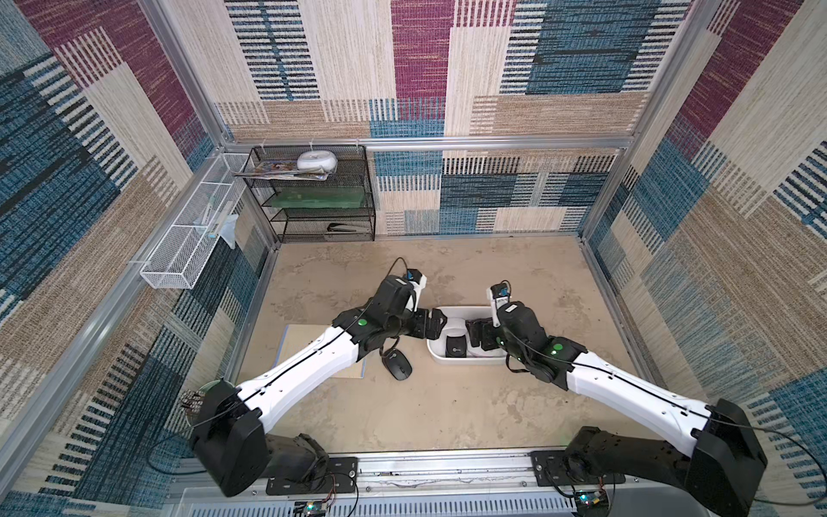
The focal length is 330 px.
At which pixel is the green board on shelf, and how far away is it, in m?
(316, 197), 0.986 m
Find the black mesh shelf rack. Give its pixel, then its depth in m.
(319, 192), 1.100 m
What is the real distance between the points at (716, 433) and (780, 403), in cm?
28.5
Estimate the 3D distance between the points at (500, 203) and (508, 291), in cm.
55.5
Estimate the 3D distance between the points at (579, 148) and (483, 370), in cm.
73.3
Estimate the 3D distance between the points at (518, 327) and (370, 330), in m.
0.274
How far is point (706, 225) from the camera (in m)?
0.746
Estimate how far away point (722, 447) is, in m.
0.404
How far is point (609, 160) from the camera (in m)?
1.035
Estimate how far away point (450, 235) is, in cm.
126.8
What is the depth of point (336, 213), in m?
1.173
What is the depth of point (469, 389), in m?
0.878
